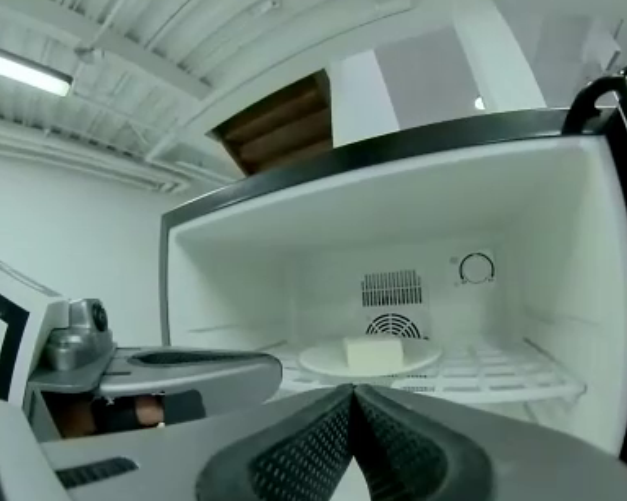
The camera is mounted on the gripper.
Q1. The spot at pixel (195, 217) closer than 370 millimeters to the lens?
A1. Yes.

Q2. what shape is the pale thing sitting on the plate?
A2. It's a rectangular block.

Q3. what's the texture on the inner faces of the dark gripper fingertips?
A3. They have a grid of small bumps or dots.

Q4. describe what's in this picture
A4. A gripper is pointed into an open, mostly empty fridge with a pale block on a white plate on the wire shelf, in a room with white walls and exposed ceiling pipes.

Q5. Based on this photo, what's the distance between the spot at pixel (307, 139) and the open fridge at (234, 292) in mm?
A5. 2864

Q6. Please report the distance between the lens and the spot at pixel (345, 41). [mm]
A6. 1653

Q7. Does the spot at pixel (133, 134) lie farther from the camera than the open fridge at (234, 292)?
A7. Yes.

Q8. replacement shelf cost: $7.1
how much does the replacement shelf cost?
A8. The replacement shelf costs $7.1.

